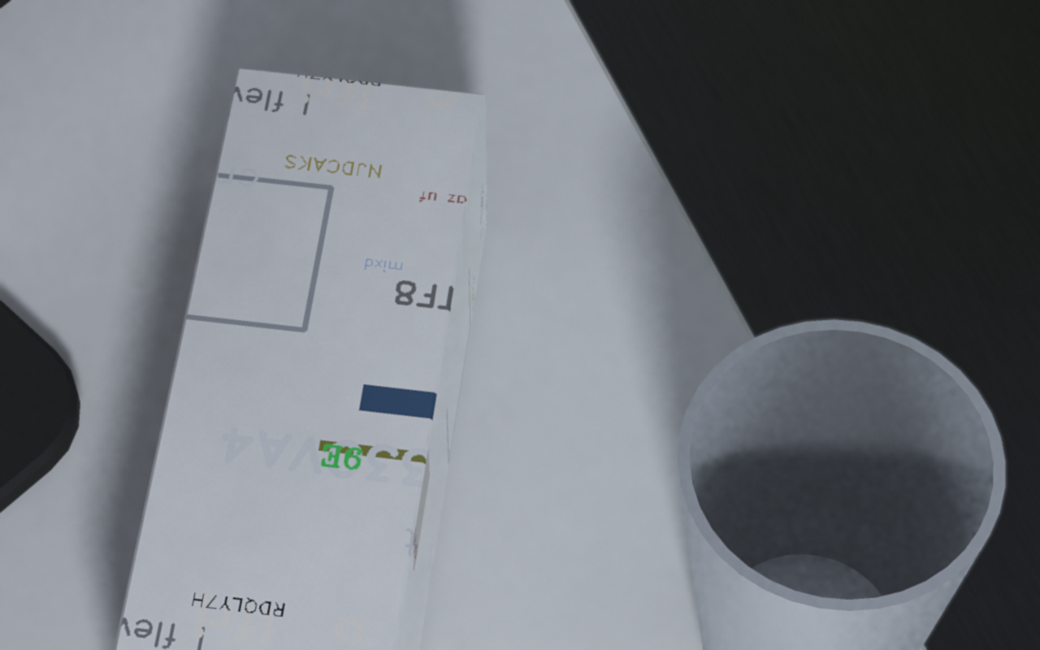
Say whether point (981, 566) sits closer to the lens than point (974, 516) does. nope
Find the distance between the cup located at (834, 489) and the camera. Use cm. 83.1 centimeters
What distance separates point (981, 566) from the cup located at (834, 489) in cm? 75.1 centimeters
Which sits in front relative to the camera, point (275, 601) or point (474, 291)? point (275, 601)
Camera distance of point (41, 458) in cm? 86.7 centimeters
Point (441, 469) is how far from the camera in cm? 85.2 centimeters
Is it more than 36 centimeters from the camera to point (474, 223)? yep
